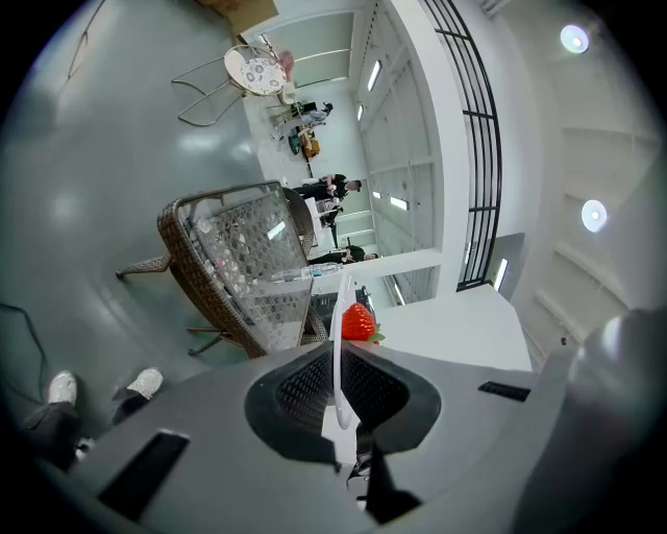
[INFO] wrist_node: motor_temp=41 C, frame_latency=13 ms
Input: please estimate depth for point (x=369, y=328)
Measure in meters.
Output: 0.118 metres
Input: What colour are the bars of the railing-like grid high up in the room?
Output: Black
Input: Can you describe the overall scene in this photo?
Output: This is a wide, fisheye view, turned on its side, of a bright indoor space with a shiny grey floor and white walls. A woven-edged table stands near the gripper, with several people and some furniture further back. Someone's legs and light-coloured shoes are visible near the edge of the view.
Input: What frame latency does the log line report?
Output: The log line reports a frame latency of 13 ms.
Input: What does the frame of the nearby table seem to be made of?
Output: It seems to be made of brown woven wicker or rattan.
Input: depth of the strawberry near (x=357, y=321)
Measure in meters.
Output: 0.118 metres
